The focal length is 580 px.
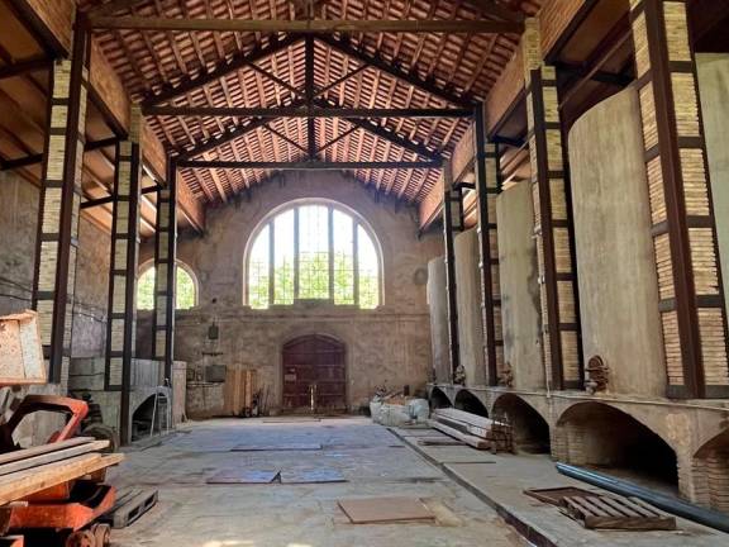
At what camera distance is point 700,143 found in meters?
7.51

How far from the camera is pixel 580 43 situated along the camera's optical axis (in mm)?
11793

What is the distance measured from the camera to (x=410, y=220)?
25.6 meters

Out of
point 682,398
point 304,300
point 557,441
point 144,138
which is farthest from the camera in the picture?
point 304,300

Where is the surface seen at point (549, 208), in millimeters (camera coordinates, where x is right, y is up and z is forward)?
(3515, 1242, 11212)

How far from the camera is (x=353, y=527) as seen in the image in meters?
5.96

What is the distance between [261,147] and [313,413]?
10.9m

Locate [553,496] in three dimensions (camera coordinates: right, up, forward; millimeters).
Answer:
(2199, -2607, 6874)

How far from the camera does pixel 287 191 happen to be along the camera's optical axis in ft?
83.1

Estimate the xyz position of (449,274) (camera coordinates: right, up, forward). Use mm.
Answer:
(2655, -19, 18278)

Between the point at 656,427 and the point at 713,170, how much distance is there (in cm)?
346

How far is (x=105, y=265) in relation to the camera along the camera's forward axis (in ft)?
74.1

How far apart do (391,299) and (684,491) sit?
60.3 feet

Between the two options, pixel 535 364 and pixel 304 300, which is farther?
pixel 304 300

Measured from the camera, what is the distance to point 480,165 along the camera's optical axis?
15838 millimetres

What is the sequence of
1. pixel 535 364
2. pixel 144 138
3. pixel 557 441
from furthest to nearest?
pixel 144 138, pixel 535 364, pixel 557 441

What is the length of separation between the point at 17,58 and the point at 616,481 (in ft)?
42.1

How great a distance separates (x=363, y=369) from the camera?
24.2 m

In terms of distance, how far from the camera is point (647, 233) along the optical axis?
26.1ft

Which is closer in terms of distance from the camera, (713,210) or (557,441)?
(713,210)

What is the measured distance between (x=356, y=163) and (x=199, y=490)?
13.2 m

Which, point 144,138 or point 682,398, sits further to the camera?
point 144,138

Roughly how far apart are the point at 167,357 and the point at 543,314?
12024mm
